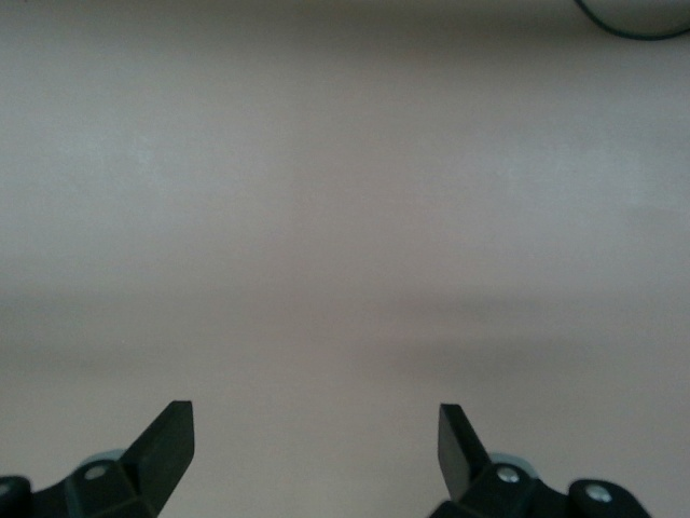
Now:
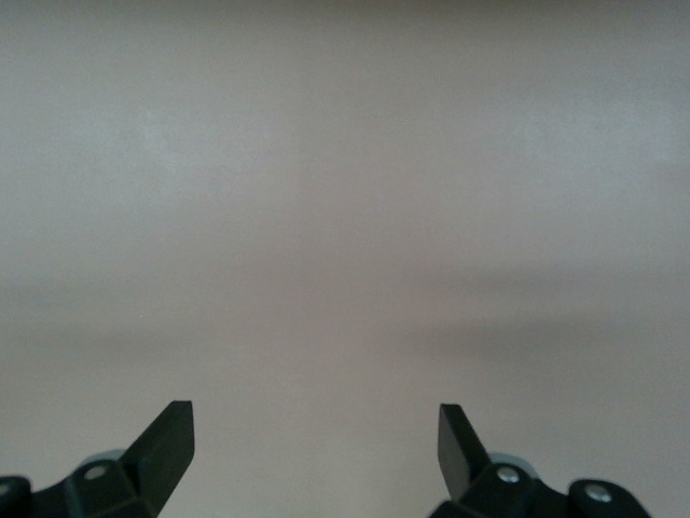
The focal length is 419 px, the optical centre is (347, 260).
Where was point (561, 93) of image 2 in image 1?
[541, 138]
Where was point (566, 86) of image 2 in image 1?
[546, 132]
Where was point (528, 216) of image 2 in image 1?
[510, 252]
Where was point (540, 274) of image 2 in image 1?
[521, 308]
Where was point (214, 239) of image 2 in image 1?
[203, 264]
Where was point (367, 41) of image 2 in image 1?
[362, 81]
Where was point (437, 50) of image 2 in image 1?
[427, 92]
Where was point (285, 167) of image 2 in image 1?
[277, 197]
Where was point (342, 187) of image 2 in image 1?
[333, 218]
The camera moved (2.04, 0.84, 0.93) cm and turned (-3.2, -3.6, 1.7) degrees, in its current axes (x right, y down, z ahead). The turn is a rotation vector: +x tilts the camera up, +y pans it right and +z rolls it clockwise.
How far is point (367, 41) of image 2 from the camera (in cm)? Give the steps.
Same point in image 1: (362, 81)
Lens distortion: small
With the camera's turn undone = (362, 81) rotated by (3.2, 3.6, -1.7) degrees = (383, 51)
Disparity in x = 383 − 367 = 16 px
Pixels from centre = 383 − 347 = 36 px
Depth = (focal length × move right − pixels from centre × move ahead) ÷ disparity = (419 × 2.04 − 36 × 0.93) ÷ 16 = (854.76 − 33.48) ÷ 16 = 821.28 ÷ 16 = 51.3 cm
